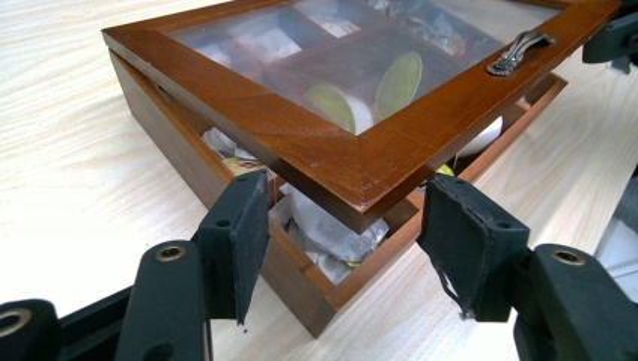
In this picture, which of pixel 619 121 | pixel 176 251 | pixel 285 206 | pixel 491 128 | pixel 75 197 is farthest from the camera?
pixel 619 121

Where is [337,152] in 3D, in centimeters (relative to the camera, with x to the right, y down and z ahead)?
(0.6, -0.8, 9.7)

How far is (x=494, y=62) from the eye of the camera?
0.163 meters

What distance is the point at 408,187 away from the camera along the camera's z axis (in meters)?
0.092

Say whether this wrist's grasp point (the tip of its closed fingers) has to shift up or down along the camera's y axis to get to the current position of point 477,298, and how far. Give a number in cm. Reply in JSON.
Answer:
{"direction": "down", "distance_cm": 1.9}

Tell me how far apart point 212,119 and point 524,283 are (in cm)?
11.4

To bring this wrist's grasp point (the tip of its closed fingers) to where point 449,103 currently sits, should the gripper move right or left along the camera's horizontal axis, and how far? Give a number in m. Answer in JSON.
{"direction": "right", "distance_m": 0.042}

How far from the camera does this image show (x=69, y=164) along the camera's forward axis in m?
0.196

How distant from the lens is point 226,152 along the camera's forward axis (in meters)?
0.175

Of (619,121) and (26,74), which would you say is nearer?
(26,74)

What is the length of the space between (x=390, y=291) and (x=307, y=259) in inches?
2.88

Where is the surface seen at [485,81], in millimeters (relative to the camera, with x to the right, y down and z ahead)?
(75, -45, 146)

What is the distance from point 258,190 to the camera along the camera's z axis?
0.295 ft

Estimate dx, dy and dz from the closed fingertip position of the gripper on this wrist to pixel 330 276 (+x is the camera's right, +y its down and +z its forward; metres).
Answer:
(-0.005, 0.035, 0.033)

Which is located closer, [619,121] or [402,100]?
[402,100]

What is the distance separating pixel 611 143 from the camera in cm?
29.6

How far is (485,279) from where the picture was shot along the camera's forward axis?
71mm

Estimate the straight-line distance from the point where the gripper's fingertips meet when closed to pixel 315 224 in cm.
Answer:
4.6

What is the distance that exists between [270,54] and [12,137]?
168 mm

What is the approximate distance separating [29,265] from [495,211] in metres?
0.203

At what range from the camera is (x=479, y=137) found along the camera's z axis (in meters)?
0.207

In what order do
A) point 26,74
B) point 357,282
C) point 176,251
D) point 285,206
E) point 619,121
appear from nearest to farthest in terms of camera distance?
1. point 176,251
2. point 357,282
3. point 285,206
4. point 26,74
5. point 619,121

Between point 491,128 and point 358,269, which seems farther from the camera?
point 491,128

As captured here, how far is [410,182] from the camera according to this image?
9.1cm

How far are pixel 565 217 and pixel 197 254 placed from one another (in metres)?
0.260

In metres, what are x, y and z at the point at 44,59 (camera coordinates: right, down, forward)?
(-0.210, -0.093, 0.248)
